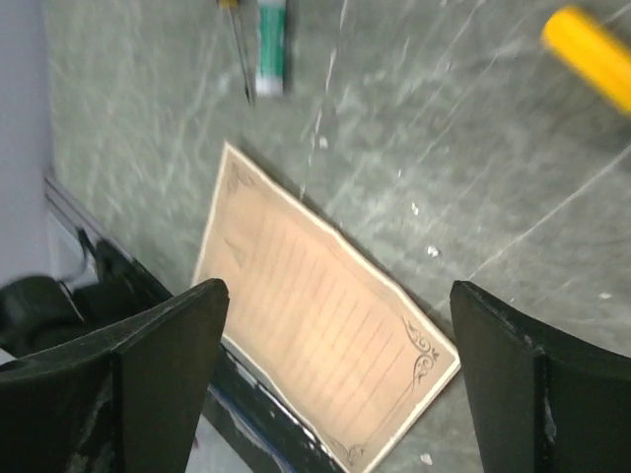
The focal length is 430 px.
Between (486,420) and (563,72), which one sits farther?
(563,72)

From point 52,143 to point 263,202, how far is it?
1.593 ft

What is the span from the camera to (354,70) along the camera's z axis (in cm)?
28.0

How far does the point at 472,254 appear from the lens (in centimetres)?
25.0

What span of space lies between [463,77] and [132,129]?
0.396 m

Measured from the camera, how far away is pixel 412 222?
0.274 m

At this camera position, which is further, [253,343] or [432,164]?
[253,343]

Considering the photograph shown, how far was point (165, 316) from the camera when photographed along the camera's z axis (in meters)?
0.111

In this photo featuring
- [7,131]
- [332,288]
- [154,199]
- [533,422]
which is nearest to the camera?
[533,422]

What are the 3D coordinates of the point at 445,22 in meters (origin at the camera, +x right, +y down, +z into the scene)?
(0.073, -0.120, 0.232)

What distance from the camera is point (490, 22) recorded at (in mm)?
215

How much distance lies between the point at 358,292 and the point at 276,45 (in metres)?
0.187

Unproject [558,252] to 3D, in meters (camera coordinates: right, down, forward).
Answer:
(0.129, 0.009, 0.216)

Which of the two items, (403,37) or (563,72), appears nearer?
(563,72)

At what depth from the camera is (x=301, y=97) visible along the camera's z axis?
317mm

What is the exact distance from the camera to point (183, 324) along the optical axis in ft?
0.360

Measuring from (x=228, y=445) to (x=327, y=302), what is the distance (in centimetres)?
27.2

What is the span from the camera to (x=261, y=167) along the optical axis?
1.195 feet

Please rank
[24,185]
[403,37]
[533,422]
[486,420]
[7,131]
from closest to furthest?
1. [533,422]
2. [486,420]
3. [403,37]
4. [7,131]
5. [24,185]

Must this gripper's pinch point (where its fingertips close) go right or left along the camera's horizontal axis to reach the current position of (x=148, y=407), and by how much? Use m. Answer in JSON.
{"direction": "left", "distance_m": 0.042}

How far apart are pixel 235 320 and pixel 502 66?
0.336m

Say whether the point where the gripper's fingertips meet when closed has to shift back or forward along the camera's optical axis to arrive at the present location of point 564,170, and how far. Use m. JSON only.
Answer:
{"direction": "forward", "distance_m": 0.057}

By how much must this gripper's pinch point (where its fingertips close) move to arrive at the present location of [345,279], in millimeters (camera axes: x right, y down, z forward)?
(15, 14, 174)

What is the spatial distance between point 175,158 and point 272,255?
0.163 m

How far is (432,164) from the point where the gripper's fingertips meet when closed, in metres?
0.139

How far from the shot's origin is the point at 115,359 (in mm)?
85

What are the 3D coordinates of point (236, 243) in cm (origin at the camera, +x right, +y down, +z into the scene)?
(-7.3, 0.7, 41.0)
